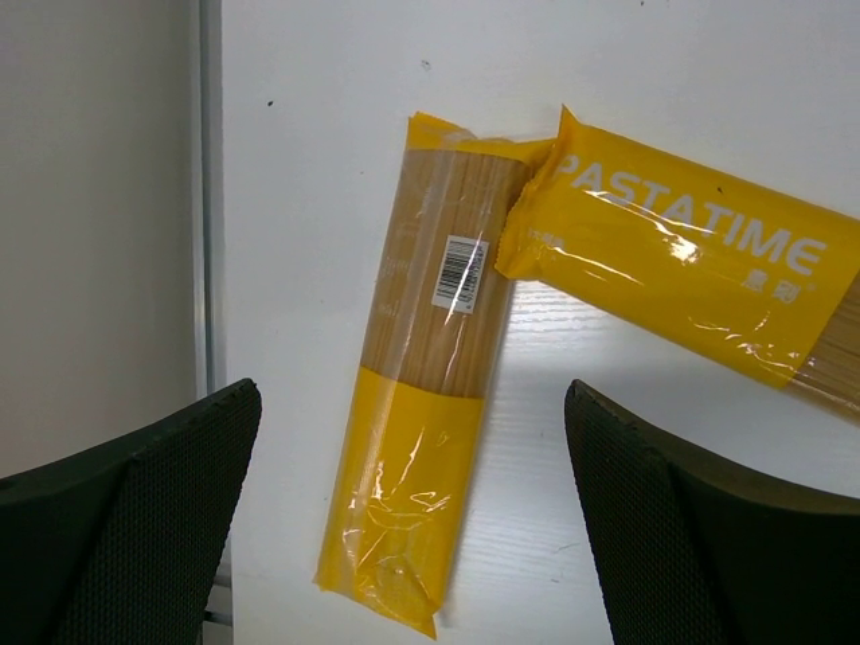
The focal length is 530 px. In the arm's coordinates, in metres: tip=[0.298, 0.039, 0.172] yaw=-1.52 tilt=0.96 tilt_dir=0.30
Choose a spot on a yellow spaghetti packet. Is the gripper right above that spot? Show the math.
Yellow spaghetti packet: pixel (735, 269)
Where the gripper would land: (516, 367)
Gap right in the image ≈ 0.107 m
Gap up in the image ≈ 0.049 m
Image right, in the arm's axes = (cos(yaw), sin(yaw)) = (cos(-1.52), sin(-1.52)) = (0.051, -0.999)
Image up, in the arm's axes = (-sin(yaw), cos(yaw)) = (0.999, 0.051)
Move = gap right × image right + gap up × image up = 0.107 × (0.051, -0.999) + 0.049 × (0.999, 0.051) = (0.054, -0.104) m
Goal = tip + move = (0.298, 0.039) + (0.054, -0.104) = (0.352, -0.065) m
Length of the move = √(0.054² + (-0.104)²) = 0.117 m
Lined up (within 0.02 m)? 0.117 ≥ 0.02, so no
